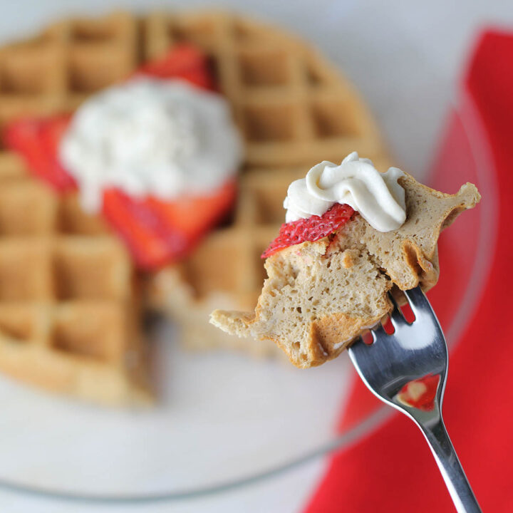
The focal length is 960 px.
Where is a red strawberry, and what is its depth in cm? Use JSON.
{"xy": [165, 223], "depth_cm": 35.9}
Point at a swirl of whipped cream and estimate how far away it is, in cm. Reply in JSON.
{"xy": [150, 142], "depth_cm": 35.4}
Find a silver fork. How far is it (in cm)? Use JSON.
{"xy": [415, 383], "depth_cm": 23.8}
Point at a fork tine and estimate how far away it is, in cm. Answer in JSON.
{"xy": [396, 313], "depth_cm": 23.9}
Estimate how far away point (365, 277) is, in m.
0.23
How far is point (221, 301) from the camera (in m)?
0.36
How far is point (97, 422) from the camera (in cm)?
35.7
